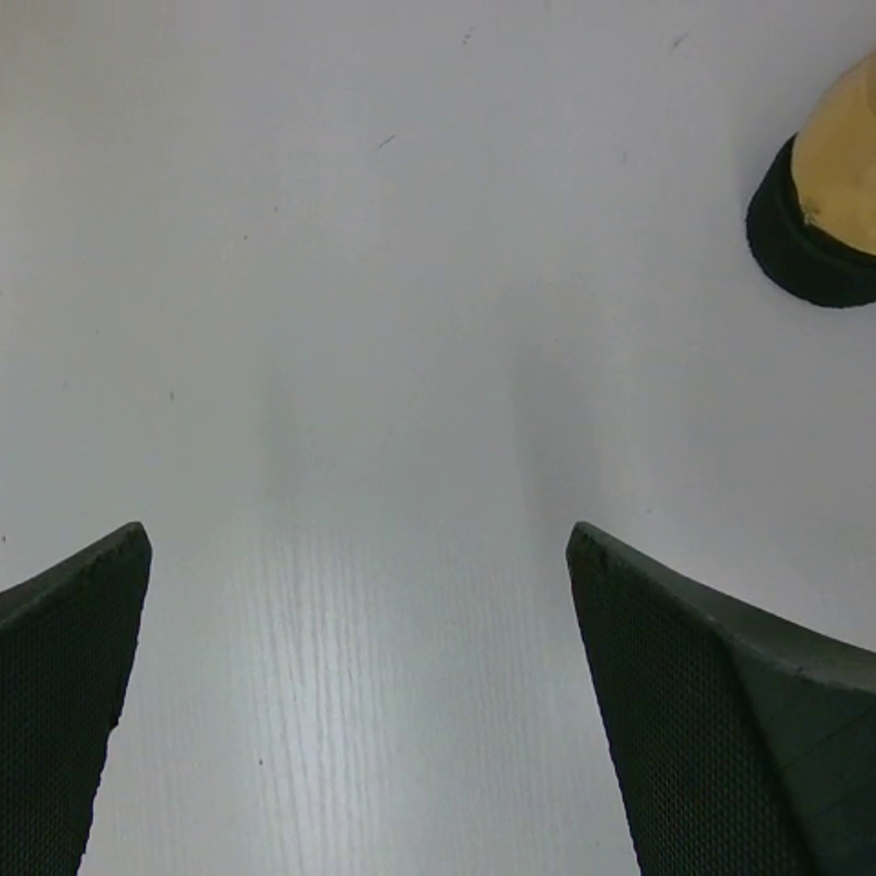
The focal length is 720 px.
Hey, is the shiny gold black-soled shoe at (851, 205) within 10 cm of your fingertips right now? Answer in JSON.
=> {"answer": false}
